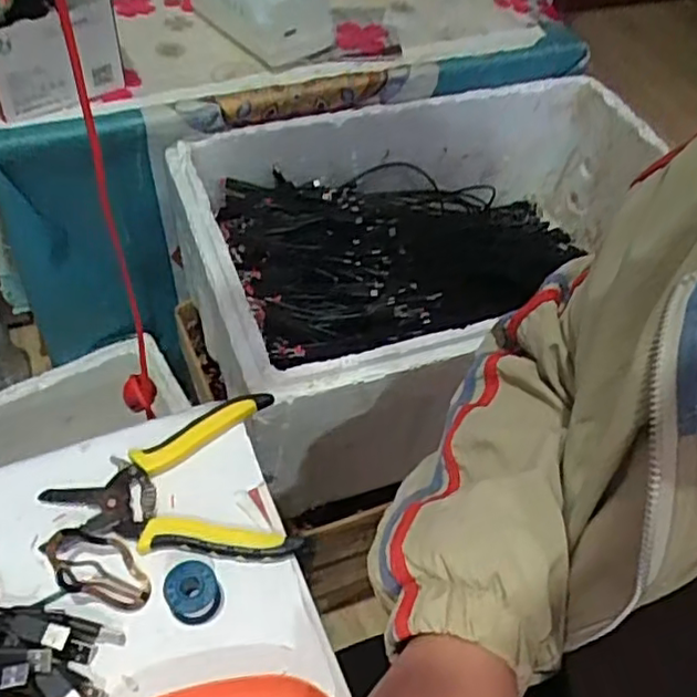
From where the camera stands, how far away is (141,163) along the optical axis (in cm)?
72.1

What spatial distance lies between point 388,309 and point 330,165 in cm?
25.0

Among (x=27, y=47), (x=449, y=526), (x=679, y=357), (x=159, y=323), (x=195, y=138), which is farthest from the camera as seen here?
(x=159, y=323)

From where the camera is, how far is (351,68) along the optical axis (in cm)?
76.0

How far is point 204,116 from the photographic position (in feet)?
2.311

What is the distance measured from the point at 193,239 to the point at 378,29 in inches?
13.02

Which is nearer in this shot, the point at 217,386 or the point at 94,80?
the point at 94,80

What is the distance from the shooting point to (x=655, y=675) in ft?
0.849

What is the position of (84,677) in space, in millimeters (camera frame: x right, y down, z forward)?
(-147, 183, 398)

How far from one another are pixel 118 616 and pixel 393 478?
35.9 cm

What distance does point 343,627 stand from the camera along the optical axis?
0.933 m

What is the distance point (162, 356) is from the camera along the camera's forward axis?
90.1 cm

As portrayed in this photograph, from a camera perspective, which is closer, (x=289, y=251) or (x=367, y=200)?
(x=289, y=251)

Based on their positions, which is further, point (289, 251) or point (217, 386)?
point (217, 386)

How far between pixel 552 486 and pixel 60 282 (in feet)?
2.084

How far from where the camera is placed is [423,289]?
2.238ft

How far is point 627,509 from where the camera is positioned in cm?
28.3

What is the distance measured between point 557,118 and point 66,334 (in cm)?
65.0

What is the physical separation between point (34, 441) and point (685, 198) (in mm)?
789

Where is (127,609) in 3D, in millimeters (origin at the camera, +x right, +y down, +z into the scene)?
(-131, 155, 426)

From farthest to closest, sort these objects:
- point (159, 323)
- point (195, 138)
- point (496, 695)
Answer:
point (159, 323)
point (195, 138)
point (496, 695)

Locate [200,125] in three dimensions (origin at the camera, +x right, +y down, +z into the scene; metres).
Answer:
(-0.147, -0.221, 0.711)

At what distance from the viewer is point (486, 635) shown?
1.008ft
